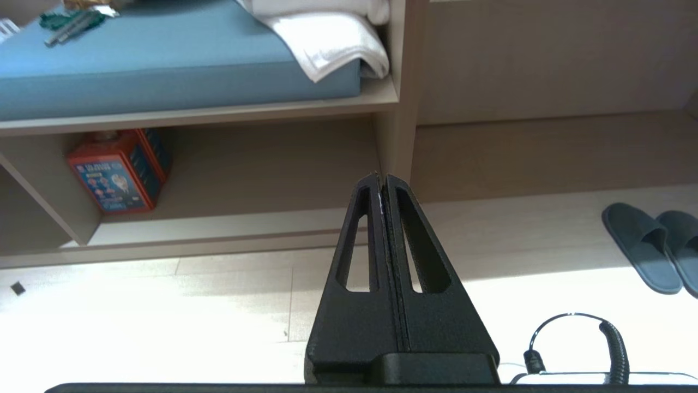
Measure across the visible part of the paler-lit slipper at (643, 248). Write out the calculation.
True size ≈ 10.8 cm
Opposite edges: (629, 259), (667, 232)
Size in pixels = √((667 − 629)² + (259 − 232)²) = 47 px
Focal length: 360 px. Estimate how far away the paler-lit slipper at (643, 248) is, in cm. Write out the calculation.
Distance from the camera = focal length × true size ÷ size in pixels = 360 × 10.8 ÷ 47 = 82.7 cm
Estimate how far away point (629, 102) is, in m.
1.282
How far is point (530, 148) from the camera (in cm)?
119.6
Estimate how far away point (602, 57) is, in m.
1.160
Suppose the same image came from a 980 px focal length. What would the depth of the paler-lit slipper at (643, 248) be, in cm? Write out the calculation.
Distance from the camera = focal length × true size ÷ size in pixels = 980 × 10.8 ÷ 47 = 225.2 cm
